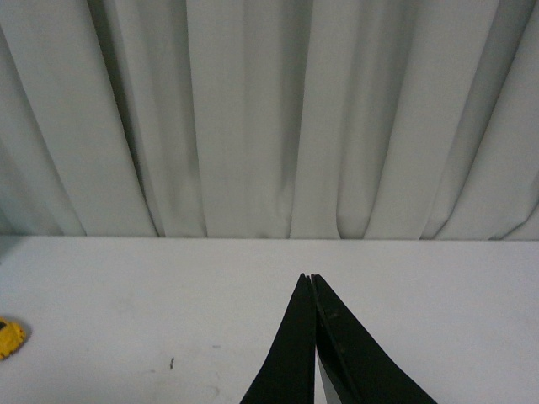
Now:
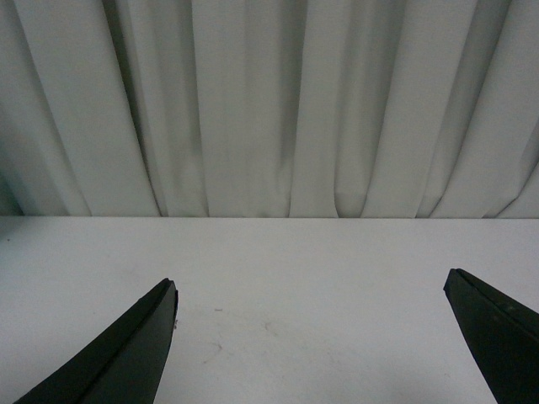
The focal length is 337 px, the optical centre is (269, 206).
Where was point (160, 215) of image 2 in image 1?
[157, 235]
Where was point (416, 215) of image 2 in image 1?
[420, 237]
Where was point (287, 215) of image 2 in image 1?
[288, 236]
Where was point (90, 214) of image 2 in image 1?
[84, 233]
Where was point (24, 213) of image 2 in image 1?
[16, 232]
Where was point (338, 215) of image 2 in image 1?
[340, 237]
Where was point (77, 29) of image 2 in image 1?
[64, 50]
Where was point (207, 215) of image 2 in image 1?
[205, 235]
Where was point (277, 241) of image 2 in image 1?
[277, 266]
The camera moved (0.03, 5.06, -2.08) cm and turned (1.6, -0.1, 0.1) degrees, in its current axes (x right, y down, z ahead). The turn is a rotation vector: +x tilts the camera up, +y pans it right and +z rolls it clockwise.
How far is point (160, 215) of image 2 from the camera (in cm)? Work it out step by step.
Same point in image 1: (157, 235)
Lens distortion: small
Corrected for the turn = (157, 235) rotated by (-1.6, 0.1, -0.1) degrees = (157, 245)
Shift in y = 245 - 215 = 30 px
Pixels from centre = 245 - 206 = 39 px
Depth = (focal length * move down - pixels from centre * move ahead) / shift = (337 * 5.06 - 39 * (-2.08)) / 30 = (1705.22 - (-81.12)) / 30 = 1786.34 / 30 = 59.5 cm
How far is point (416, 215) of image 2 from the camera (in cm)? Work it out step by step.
Same point in image 1: (420, 237)
Lens distortion: small
Corrected for the turn = (420, 237) rotated by (-1.6, 0.1, -0.1) degrees = (421, 246)
Shift in y = 246 - 215 = 31 px
Pixels from centre = 246 - 206 = 40 px
Depth = (focal length * move down - pixels from centre * move ahead) / shift = (337 * 5.06 - 40 * (-2.08)) / 31 = (1705.22 - (-83.2)) / 31 = 1788.42 / 31 = 57.7 cm
